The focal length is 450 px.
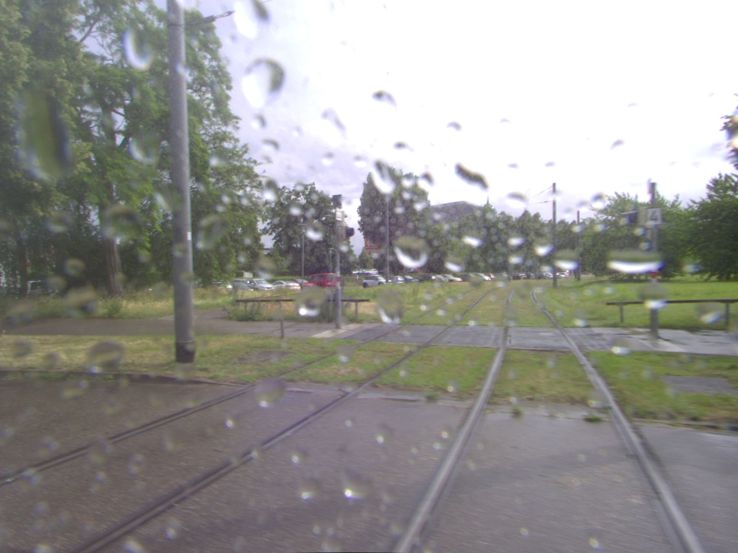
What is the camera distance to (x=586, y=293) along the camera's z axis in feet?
106

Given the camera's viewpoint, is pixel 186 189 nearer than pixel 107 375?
No

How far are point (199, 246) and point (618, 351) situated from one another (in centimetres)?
2291

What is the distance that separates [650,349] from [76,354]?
11392 millimetres

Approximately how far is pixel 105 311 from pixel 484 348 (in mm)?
14261

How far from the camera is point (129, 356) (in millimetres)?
8302

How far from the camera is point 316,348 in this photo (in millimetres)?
9712

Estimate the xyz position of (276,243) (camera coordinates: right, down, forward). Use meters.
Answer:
(-15.67, -5.35, 75.90)

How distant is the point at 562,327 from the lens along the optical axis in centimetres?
1367

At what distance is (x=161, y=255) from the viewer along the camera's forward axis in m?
27.3

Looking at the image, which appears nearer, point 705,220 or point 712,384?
point 712,384

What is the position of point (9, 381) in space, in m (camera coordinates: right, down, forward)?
(-5.62, 1.58, 6.78)

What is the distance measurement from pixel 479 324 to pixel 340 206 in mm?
5616

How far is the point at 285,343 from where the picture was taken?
33.8 ft

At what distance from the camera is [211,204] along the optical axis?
26.1 metres

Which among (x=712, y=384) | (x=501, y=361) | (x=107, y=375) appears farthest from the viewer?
(x=501, y=361)

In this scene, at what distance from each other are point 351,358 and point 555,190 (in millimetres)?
36068

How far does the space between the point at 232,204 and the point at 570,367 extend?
26.6 meters

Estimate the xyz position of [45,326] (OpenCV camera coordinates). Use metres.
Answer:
(-10.37, 1.55, 13.97)

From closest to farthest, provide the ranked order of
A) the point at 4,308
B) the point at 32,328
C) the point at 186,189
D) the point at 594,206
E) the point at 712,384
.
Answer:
the point at 712,384 < the point at 186,189 < the point at 32,328 < the point at 4,308 < the point at 594,206

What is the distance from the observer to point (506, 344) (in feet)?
34.3

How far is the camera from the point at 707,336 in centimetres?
1106

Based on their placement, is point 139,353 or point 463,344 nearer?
point 139,353
